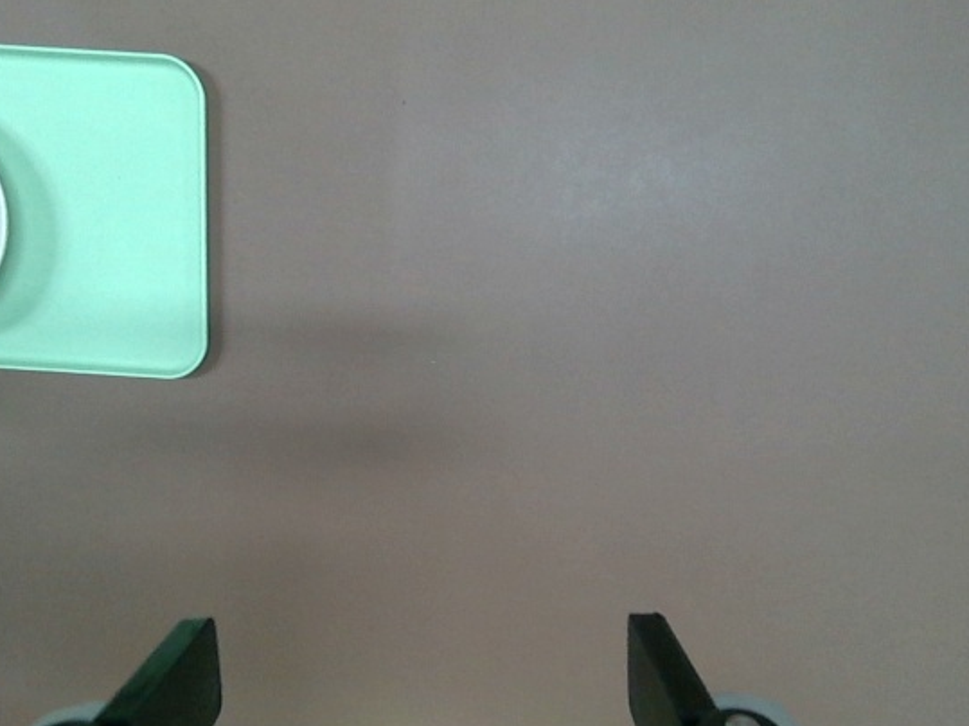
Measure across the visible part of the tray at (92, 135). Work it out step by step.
Real span: about 26.9 cm
Edges: (49, 49), (49, 371)
Span in pixels = 371 - 49 = 322 px
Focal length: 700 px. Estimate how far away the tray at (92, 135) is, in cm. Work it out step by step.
Depth = focal length * real span / span in pixels = 700 * 26.9 / 322 = 58.5 cm
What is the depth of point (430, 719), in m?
0.669
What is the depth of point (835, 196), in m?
0.567
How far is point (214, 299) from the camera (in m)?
0.598
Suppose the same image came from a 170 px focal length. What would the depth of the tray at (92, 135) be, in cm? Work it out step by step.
Depth = focal length * real span / span in pixels = 170 * 26.9 / 322 = 14.2 cm
